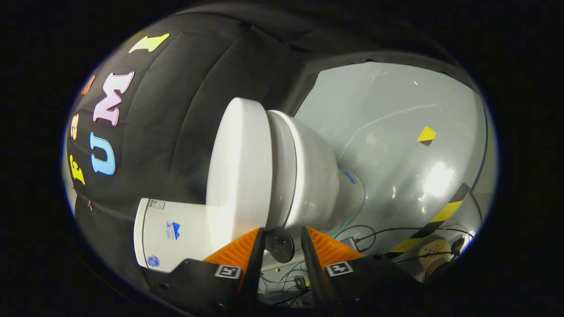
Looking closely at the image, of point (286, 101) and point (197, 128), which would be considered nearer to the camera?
point (197, 128)

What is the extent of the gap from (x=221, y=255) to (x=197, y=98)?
2.454 ft

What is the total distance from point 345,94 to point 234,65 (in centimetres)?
53.3

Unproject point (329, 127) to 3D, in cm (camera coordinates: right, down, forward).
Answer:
(18.2, -14.0, 55.0)

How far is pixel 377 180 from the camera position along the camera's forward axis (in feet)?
1.06

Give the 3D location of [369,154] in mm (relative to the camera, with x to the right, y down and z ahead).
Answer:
(241, -15, 365)

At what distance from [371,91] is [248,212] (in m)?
0.53

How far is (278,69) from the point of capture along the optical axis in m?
0.67

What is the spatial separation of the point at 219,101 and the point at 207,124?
0.15 meters

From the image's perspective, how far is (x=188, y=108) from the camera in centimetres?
59.2

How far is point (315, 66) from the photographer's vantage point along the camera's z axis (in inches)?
26.87

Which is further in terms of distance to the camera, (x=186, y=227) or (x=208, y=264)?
(x=186, y=227)

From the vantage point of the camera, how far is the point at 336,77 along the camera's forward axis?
1.815ft

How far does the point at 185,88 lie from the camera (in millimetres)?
524

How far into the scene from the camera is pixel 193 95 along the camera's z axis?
56.5cm

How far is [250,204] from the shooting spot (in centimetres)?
12.9
